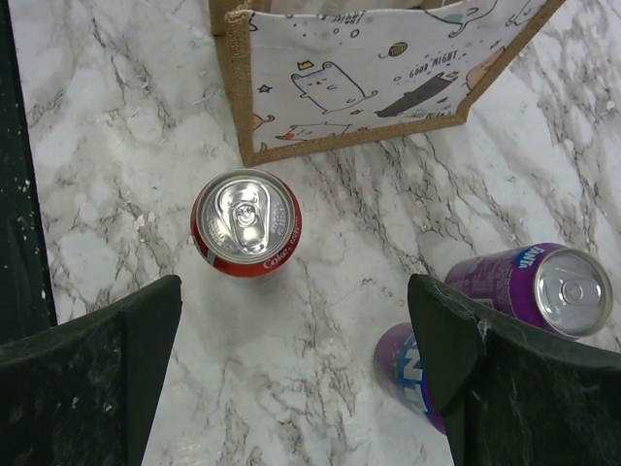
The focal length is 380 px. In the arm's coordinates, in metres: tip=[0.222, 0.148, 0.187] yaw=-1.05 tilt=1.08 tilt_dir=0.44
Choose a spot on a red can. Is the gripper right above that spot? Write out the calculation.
Red can: at (246, 216)
Going straight down, the gripper lands at: (271, 298)
Error right in the image ≈ -0.021 m
Error up in the image ≈ 0.041 m
Image right, in the arm's axes = (cos(yaw), sin(yaw)) = (cos(-1.05), sin(-1.05)) = (0.498, -0.867)
Image up, in the arm's axes = (-sin(yaw), cos(yaw)) = (0.867, 0.498)
Move = error right × image right + error up × image up = -0.021 × (0.498, -0.867) + 0.041 × (0.867, 0.498) = (0.025, 0.039) m
New position = tip + move = (0.222, 0.148) + (0.025, 0.039) = (0.247, 0.187) m
Distance to move = √(0.025² + 0.039²) = 0.046 m
Lined up (within 0.02 m)? 0.046 ≥ 0.02, so no
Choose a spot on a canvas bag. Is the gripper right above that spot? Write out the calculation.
Canvas bag: at (317, 83)
Going straight down, the gripper lands at: (271, 298)
Error right in the image ≈ 0.022 m
Error up in the image ≈ 0.131 m
Image right, in the arm's axes = (cos(yaw), sin(yaw)) = (cos(-1.05), sin(-1.05)) = (0.498, -0.867)
Image up, in the arm's axes = (-sin(yaw), cos(yaw)) = (0.867, 0.498)
Move = error right × image right + error up × image up = 0.022 × (0.498, -0.867) + 0.131 × (0.867, 0.498) = (0.125, 0.046) m
New position = tip + move = (0.222, 0.148) + (0.125, 0.046) = (0.347, 0.194) m
Distance to move = √(0.125² + 0.046²) = 0.133 m
Lined up (within 0.02 m)? 0.133 ≥ 0.02, so no
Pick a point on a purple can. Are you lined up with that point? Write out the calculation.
Purple can: at (548, 285)
Going straight down, the gripper lands at: (271, 298)
Error right in the image ≈ 0.161 m
Error up in the image ≈ 0.001 m
Image right, in the arm's axes = (cos(yaw), sin(yaw)) = (cos(-1.05), sin(-1.05)) = (0.498, -0.867)
Image up, in the arm's axes = (-sin(yaw), cos(yaw)) = (0.867, 0.498)
Move = error right × image right + error up × image up = 0.161 × (0.498, -0.867) + 0.001 × (0.867, 0.498) = (0.081, -0.139) m
New position = tip + move = (0.222, 0.148) + (0.081, -0.139) = (0.303, 0.009) m
Distance to move = √(0.081² + (-0.139)²) = 0.161 m
Lined up (within 0.02 m)? 0.161 ≥ 0.02, so no
